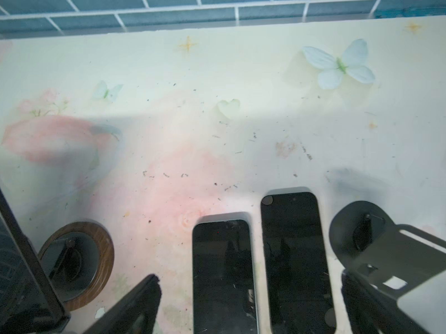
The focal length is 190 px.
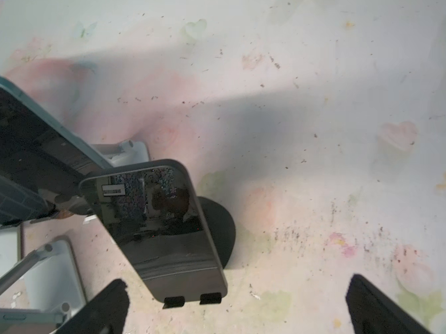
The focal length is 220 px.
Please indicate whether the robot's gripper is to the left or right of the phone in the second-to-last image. Left.
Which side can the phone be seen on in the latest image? Left.
